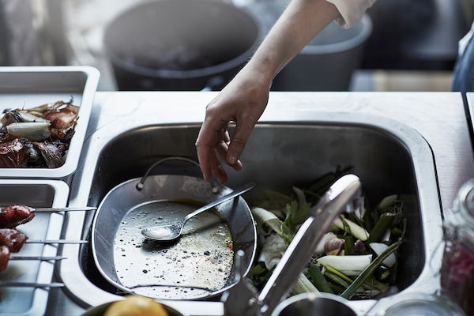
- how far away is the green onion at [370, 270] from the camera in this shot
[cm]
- Approximately 162.9 centimetres.
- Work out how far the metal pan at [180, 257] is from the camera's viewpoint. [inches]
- Roughly 65.3 inches.
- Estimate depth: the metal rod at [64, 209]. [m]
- I'd say 1.589 metres.
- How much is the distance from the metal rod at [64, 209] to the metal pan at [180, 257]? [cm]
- Somewhere around 20.8 centimetres.
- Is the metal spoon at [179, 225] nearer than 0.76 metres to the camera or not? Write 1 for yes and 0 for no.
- 0
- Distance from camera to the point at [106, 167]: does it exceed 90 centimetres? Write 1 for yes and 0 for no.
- 1
